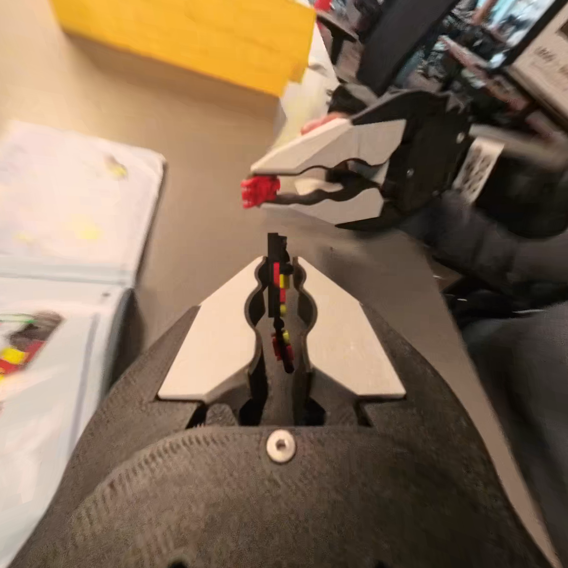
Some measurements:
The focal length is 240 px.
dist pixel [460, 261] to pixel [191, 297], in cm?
36.8 cm
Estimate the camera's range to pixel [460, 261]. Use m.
0.345 m
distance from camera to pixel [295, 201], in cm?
15.8 cm
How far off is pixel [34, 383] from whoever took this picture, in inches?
3.9 in
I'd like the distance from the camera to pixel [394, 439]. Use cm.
5.5 cm
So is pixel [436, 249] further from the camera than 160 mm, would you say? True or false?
true
